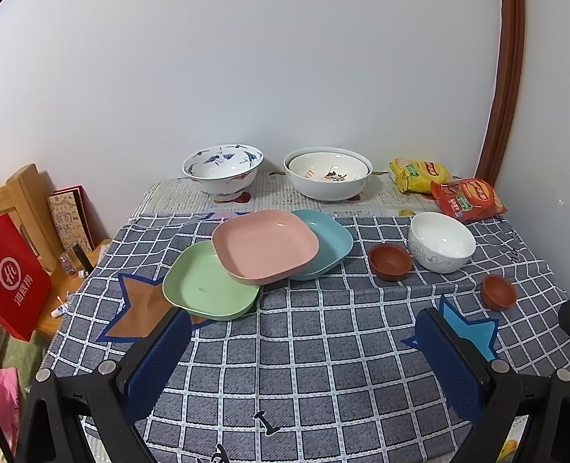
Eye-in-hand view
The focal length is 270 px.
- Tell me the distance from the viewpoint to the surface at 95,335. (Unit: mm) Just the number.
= 292
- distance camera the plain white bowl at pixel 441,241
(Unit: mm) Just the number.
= 421
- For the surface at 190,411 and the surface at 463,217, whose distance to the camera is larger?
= surface at 463,217
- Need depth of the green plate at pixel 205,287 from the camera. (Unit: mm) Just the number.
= 384
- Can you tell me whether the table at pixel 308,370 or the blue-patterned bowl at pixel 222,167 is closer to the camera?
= table
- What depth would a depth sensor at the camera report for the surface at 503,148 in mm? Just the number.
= 581
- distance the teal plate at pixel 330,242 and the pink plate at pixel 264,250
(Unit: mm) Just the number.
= 121
